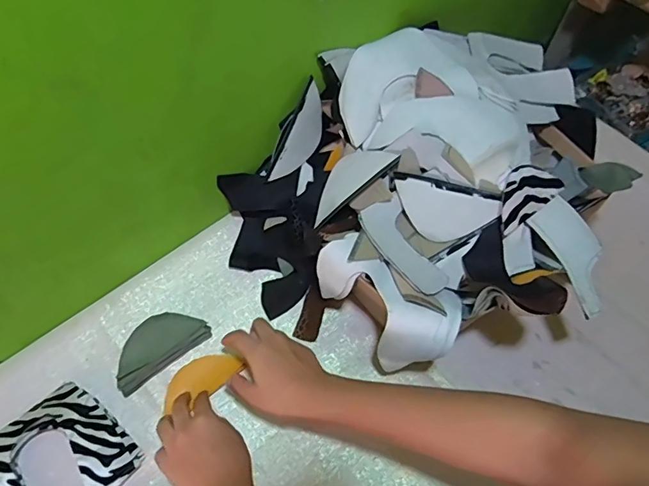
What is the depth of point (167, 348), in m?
0.56
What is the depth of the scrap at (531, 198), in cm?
53.8
